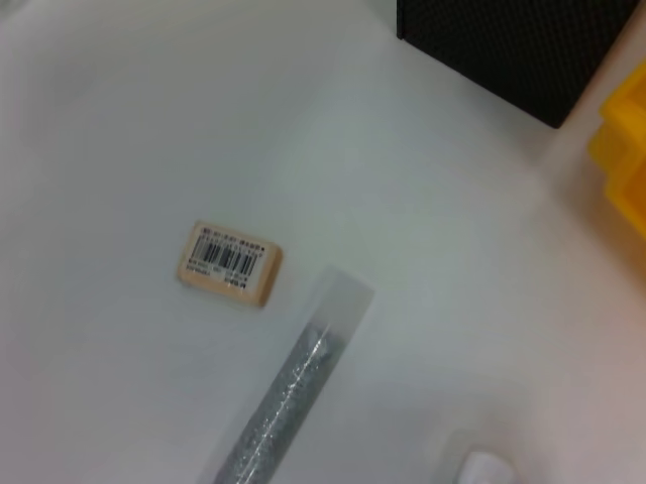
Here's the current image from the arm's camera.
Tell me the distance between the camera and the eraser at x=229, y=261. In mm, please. 208 millimeters
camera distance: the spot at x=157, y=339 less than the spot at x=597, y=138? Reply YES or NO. NO
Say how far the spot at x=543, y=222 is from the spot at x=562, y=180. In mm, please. 17 millimeters
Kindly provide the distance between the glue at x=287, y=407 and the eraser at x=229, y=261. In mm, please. 53 millimeters
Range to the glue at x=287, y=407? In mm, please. 202 millimeters
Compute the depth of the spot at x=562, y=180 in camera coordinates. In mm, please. 217 millimeters
